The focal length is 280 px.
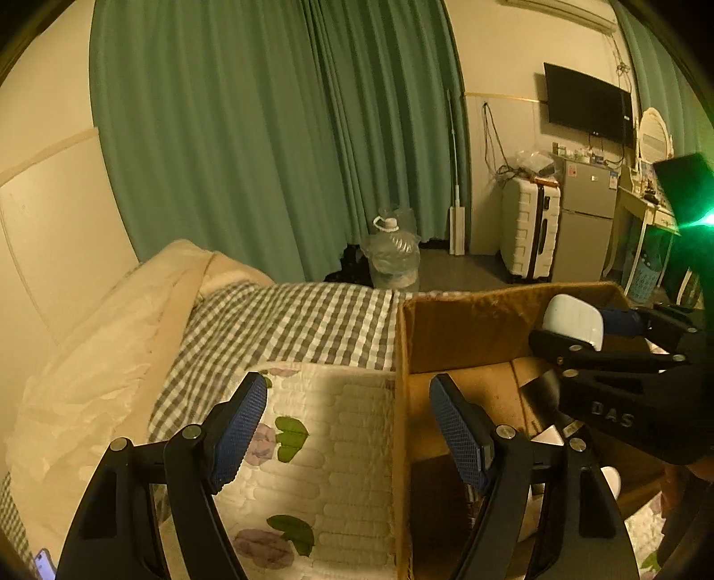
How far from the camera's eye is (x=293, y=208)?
1328 mm

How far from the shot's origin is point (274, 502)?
18.2 centimetres

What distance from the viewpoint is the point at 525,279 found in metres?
1.42

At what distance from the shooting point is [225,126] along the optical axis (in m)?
0.82

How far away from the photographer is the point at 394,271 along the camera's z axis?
1375 millimetres

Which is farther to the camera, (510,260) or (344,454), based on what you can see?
(510,260)

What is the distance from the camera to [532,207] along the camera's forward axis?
1130mm

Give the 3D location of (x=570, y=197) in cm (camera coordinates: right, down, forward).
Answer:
(119.5, -57.8, 101.4)

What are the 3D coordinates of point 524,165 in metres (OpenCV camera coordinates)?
(0.981, -0.774, 1.138)

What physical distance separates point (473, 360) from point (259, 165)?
1147 mm

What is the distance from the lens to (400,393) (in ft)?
0.48

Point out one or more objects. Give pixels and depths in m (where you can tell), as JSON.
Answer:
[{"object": "green flare", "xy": [696, 219]}, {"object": "box", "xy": [464, 330], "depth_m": 0.205}, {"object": "quilt", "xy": [321, 428], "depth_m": 0.226}]

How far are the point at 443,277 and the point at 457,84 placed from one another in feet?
4.27

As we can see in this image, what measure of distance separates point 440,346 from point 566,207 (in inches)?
58.88

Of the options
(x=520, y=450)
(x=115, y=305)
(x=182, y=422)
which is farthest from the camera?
(x=115, y=305)

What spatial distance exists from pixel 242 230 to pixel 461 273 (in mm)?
1330

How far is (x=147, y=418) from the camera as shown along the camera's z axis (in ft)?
0.81

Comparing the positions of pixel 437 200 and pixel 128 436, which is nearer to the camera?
pixel 128 436
